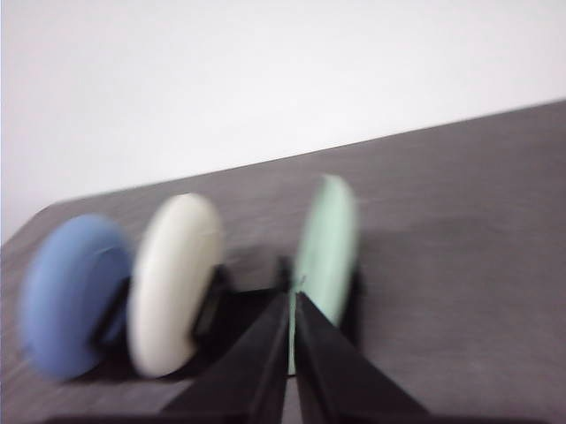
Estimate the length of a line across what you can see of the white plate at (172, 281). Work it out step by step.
Physical size: about 18.8 cm
Opposite edges: (144, 374), (198, 195)
Size in pixels = sqrt((198 - 144)^2 + (374 - 195)^2) = 187 px
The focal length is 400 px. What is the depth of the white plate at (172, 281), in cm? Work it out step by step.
Depth = focal length * physical size / size in pixels = 400 * 18.8 / 187 = 40.2 cm
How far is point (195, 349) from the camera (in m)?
0.44
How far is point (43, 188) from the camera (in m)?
1.00
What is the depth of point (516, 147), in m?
0.59
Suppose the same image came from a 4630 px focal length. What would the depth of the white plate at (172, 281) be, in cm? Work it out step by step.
Depth = focal length * physical size / size in pixels = 4630 * 18.8 / 187 = 465.5 cm
